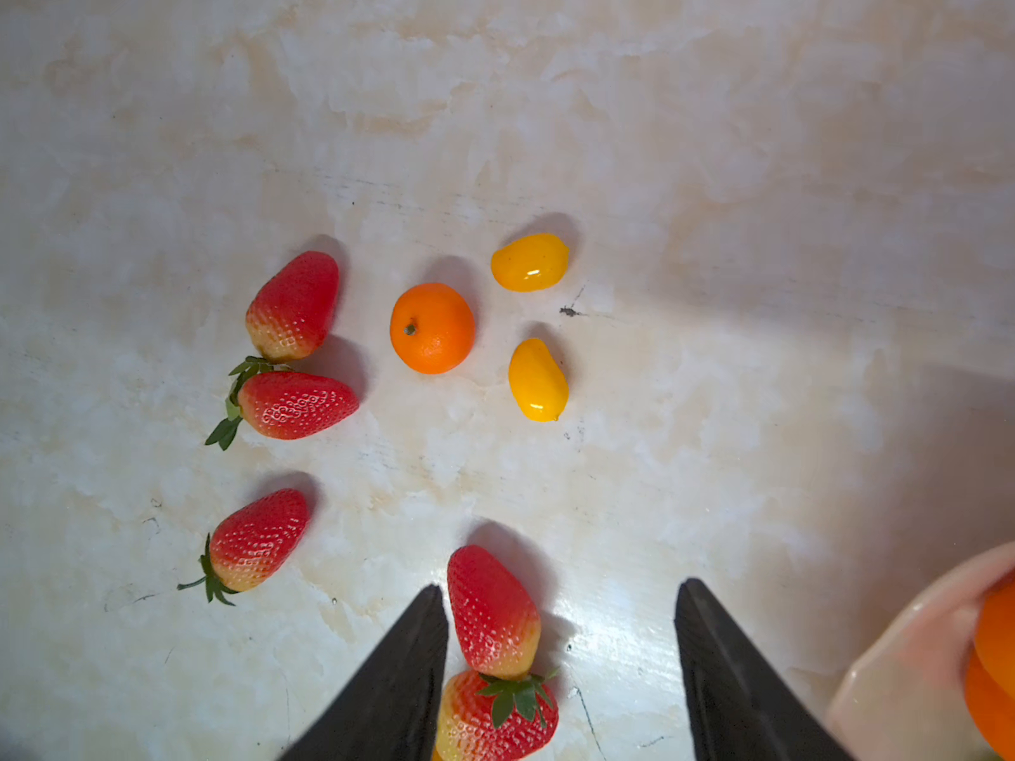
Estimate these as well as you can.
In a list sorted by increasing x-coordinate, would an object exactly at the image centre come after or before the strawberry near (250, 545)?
after
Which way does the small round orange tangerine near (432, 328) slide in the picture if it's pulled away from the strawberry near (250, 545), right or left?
right
